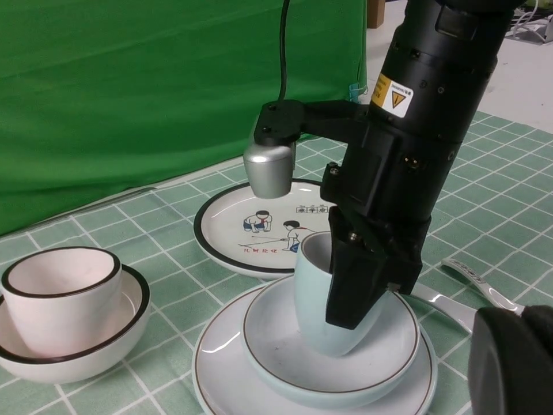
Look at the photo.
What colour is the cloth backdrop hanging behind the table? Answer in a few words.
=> Bright green
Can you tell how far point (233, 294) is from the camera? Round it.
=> About 49cm
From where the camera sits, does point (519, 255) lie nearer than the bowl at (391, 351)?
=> Nope
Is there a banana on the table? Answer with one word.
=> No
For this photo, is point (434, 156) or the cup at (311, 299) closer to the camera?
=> Point (434, 156)
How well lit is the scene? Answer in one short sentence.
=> The scene is brightly and fairly evenly lit.
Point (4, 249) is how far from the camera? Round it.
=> About 55cm
